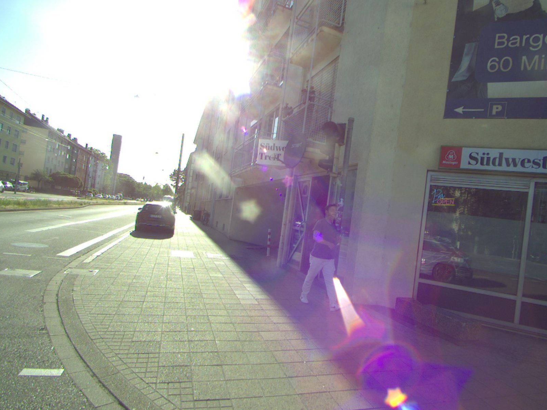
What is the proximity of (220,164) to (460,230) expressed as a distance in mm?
20314

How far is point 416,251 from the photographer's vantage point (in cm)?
626

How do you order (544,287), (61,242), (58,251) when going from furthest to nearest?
(61,242) → (58,251) → (544,287)

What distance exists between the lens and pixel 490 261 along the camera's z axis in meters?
5.77

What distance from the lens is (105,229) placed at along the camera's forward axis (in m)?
15.5

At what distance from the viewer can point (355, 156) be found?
22.3 feet

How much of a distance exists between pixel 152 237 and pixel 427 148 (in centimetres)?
1170

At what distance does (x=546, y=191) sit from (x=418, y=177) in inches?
82.8

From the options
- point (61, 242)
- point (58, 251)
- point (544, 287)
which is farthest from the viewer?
point (61, 242)

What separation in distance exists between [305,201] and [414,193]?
400cm

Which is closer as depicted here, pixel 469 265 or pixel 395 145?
pixel 469 265

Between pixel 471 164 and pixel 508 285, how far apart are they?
2.12 metres

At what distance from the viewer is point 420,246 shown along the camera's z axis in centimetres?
622

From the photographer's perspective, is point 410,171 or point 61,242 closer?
point 410,171

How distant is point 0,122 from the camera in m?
65.5

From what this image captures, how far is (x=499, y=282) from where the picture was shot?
5.71m

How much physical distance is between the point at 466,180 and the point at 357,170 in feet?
6.42

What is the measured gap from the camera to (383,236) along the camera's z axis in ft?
21.3

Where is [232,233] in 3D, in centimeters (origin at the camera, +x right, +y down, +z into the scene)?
(-210, 140, 1756)

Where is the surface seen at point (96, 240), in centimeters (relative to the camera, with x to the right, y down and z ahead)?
(-589, 114, 1152)

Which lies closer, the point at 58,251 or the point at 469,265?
the point at 469,265

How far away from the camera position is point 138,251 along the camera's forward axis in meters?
10.1

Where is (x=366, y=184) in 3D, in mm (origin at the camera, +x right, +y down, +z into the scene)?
(1778, -372, 6362)
